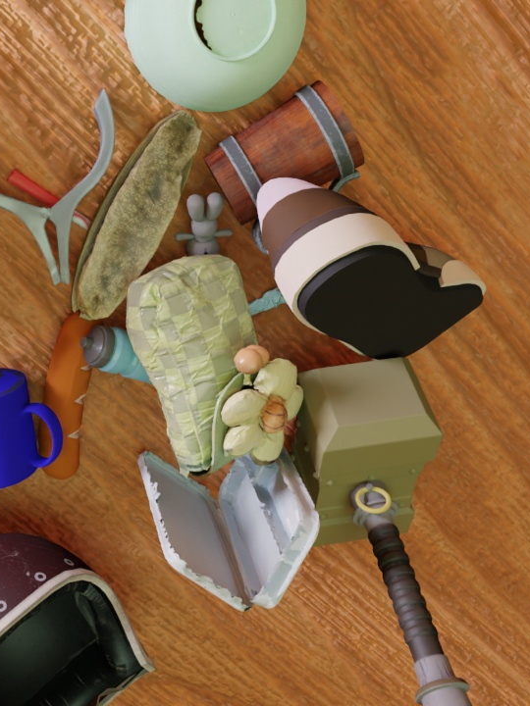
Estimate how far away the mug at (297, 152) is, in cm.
75.5
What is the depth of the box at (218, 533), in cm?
77.8
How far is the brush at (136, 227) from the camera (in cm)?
76.0
